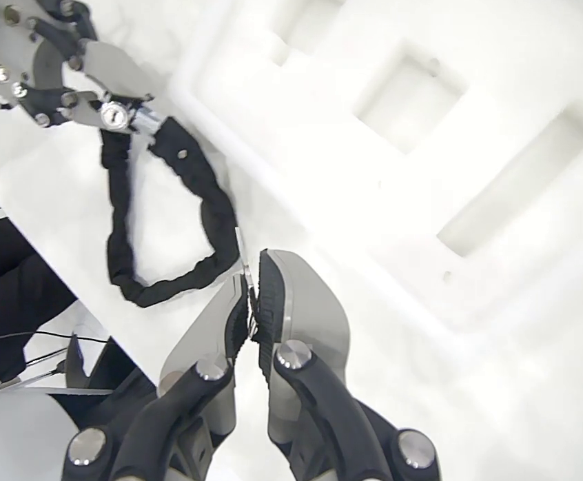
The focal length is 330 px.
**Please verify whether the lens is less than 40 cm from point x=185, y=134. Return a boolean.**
true

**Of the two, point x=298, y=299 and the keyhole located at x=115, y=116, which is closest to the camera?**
point x=298, y=299

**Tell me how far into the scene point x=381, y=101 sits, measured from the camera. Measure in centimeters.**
22.9 cm

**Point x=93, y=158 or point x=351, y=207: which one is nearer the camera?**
point x=351, y=207

